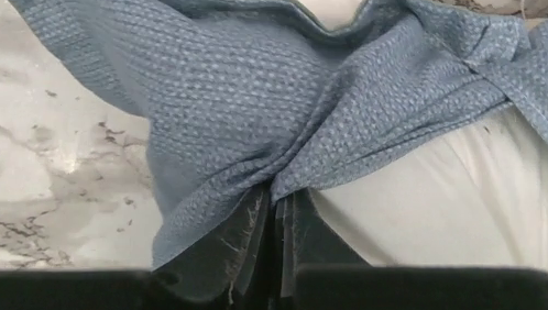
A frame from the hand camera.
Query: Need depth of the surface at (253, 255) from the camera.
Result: The depth is 0.088 metres.
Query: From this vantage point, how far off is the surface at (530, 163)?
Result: Maybe 0.169 metres.
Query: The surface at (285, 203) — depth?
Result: 0.119 metres or so.
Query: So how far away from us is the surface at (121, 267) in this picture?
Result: The surface at (121, 267) sits about 0.328 metres away.
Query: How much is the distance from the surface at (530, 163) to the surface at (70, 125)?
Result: Looks like 0.251 metres.
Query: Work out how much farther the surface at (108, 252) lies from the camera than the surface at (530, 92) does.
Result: About 0.159 metres further away.
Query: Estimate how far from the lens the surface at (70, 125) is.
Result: Approximately 0.294 metres.
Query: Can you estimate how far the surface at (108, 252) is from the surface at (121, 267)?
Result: About 0.014 metres apart.
